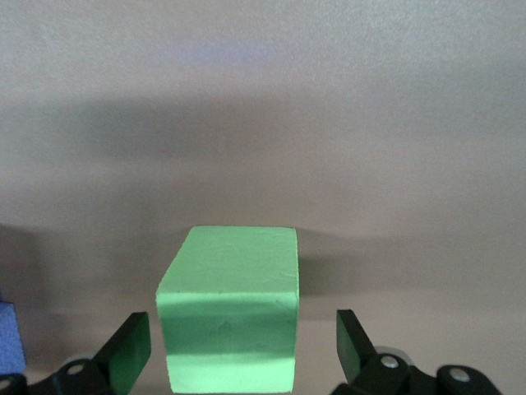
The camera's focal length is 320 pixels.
Prompt: Measured only along the gripper's pointing direction, how far away from the fingertips is the purple block at pixel <17, 366>, in centimetres?
Response: I'd say 5.2 centimeters.

Prompt: how far left or right do the fingers have to go to be in line with the green block at pixel <228, 295>
Measure in centimetres.
Response: For the green block at pixel <228, 295>: 0.3 centimeters to the left.

Prompt: Does the purple block at pixel <17, 366> lie on the left-hand or right-hand side of the gripper?
Response: I'm going with left.

Prompt: My hand camera: how far up or down to the purple block at pixel <17, 366> from my aim, in centimetres?
Response: Moving 6.4 centimeters down aligns it.

